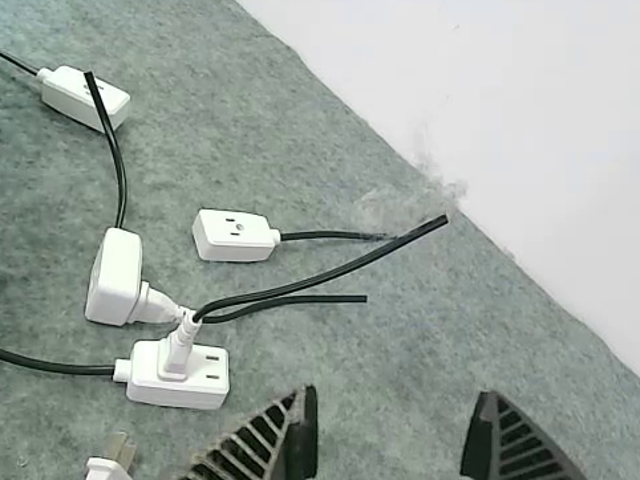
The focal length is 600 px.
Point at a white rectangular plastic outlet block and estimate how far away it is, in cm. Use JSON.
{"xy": [116, 273], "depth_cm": 31.1}
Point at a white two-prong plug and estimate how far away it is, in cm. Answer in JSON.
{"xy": [171, 371], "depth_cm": 30.0}
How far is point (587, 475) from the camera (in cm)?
45.1
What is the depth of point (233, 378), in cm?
34.4
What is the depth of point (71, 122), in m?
0.402
